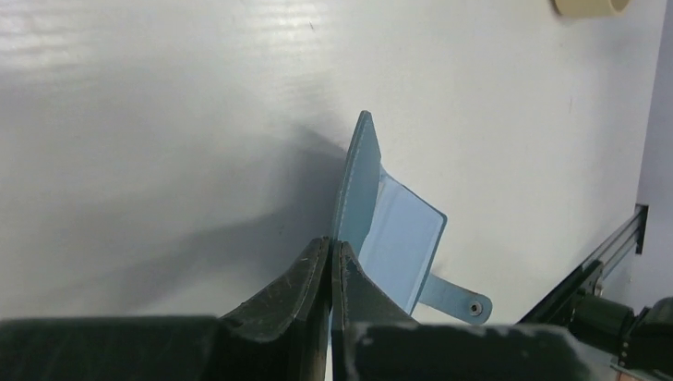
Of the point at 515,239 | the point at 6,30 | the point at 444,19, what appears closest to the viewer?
the point at 6,30

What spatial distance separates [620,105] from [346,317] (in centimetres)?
57.4

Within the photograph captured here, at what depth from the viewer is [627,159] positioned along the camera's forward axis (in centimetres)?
55.9

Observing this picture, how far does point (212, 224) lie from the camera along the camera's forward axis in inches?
6.91

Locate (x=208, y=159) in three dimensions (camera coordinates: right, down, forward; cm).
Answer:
(-5.4, -1.3, 17.0)

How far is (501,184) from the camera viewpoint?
0.34 meters

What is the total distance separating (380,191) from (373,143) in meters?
0.03

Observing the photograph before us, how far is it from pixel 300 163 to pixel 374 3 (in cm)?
9.4

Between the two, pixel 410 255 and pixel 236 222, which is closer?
pixel 236 222

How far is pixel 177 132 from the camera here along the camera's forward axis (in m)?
0.16

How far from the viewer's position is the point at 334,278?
0.10 meters

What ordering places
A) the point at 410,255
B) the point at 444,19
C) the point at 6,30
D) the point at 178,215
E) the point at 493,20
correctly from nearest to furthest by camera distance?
1. the point at 6,30
2. the point at 178,215
3. the point at 410,255
4. the point at 444,19
5. the point at 493,20

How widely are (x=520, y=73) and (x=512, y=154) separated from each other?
0.218 feet

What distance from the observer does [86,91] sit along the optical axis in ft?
0.46

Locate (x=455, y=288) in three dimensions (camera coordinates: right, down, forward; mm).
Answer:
(75, 62, 248)

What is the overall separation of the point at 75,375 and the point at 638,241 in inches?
34.08

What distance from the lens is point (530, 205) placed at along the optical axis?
378 mm

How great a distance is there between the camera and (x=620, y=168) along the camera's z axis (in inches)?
21.63

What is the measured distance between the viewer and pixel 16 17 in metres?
0.12

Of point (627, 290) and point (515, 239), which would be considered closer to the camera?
point (515, 239)

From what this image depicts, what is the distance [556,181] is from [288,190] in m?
0.33

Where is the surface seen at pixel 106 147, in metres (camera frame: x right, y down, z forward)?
(-0.082, -0.015, 0.145)

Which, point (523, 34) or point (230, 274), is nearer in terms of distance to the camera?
point (230, 274)
